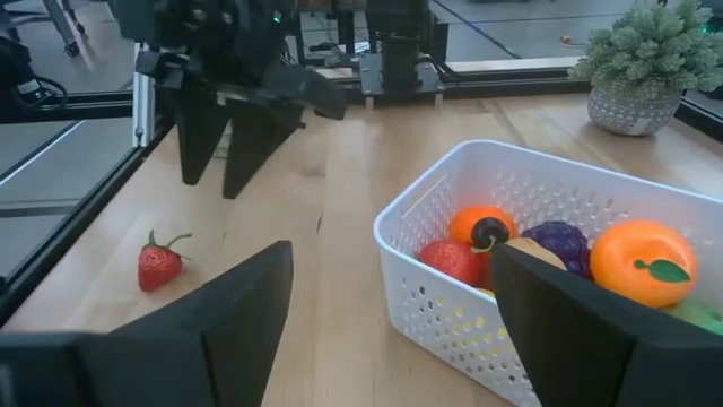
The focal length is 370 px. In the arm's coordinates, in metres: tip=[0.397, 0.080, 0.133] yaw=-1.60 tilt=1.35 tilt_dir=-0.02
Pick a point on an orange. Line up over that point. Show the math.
Orange: pixel (644, 263)
Where the gripper would land: below the picture
Gap right in the picture ~ 0.153 m
Gap up in the picture ~ 0.077 m
Picture right, in the arm's axes = (cos(yaw), sin(yaw)) = (cos(-1.60), sin(-1.60)) = (-0.029, -1.000)
Picture up, in the arm's axes = (-sin(yaw), cos(yaw)) = (1.000, -0.029)
Move = gap right * picture right + gap up * picture up = 0.153 * (-0.029, -1.000) + 0.077 * (1.000, -0.029) = (0.073, -0.155) m
New position = tip + move = (0.397, 0.080) + (0.073, -0.155) = (0.470, -0.075) m
Length of the move = sqrt(0.073**2 + (-0.155)**2) = 0.171 m
Lined up before moving (within 0.02 m)? 0.171 >= 0.02, so no
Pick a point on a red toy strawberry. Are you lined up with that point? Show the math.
Red toy strawberry: pixel (159, 260)
Where the gripper would land: below the picture
Gap right in the picture ~ -0.175 m
Gap up in the picture ~ 0.130 m
Picture right, in the arm's axes = (cos(yaw), sin(yaw)) = (cos(-1.60), sin(-1.60)) = (-0.029, -1.000)
Picture up, in the arm's axes = (-sin(yaw), cos(yaw)) = (1.000, -0.029)
Move = gap right * picture right + gap up * picture up = -0.175 * (-0.029, -1.000) + 0.130 * (1.000, -0.029) = (0.135, 0.171) m
New position = tip + move = (0.397, 0.080) + (0.135, 0.171) = (0.532, 0.251) m
Length of the move = sqrt(0.135**2 + 0.171**2) = 0.218 m
Lined up (within 0.02 m)? 0.218 >= 0.02, so no
